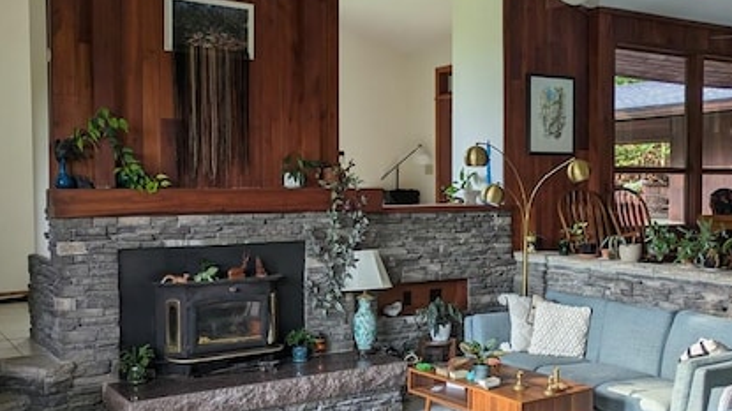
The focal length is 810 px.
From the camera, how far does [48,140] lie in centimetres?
553

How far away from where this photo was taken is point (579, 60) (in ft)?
25.0

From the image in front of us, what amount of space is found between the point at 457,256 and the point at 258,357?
2023mm

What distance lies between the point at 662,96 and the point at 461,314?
138 inches

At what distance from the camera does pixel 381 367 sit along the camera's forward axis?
18.8ft

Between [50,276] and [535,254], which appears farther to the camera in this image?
[535,254]

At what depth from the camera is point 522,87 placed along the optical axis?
7.25m

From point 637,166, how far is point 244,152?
4281 mm

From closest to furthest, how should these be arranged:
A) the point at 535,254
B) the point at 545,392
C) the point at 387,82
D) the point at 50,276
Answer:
the point at 545,392 < the point at 50,276 < the point at 535,254 < the point at 387,82

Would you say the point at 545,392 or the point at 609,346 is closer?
the point at 545,392

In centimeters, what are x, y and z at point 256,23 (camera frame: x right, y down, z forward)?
(-79, -133, 598)

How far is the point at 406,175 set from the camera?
33.8ft

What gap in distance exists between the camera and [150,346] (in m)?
5.47

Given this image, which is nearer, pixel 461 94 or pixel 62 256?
pixel 62 256

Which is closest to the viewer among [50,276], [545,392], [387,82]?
[545,392]

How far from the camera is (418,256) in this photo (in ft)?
22.0

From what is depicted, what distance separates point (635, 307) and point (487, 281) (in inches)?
66.0

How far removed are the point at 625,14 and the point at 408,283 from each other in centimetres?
353

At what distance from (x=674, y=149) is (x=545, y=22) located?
224 cm

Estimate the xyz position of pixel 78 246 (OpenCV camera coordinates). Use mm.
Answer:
(-1796, 255, 5236)

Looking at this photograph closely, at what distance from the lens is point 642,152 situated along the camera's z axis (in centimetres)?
816

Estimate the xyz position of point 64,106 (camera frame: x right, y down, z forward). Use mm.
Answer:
(-1916, -630, 5337)

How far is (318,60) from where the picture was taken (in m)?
6.17
